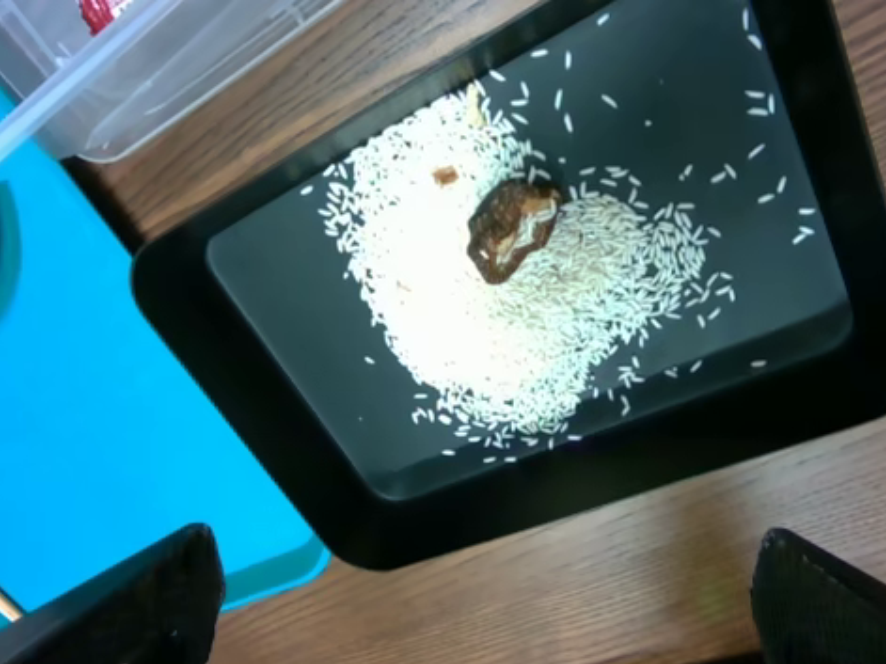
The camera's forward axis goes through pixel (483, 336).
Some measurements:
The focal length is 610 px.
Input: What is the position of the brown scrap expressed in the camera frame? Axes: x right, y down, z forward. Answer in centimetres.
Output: [1.1, -4.3, 23.3]
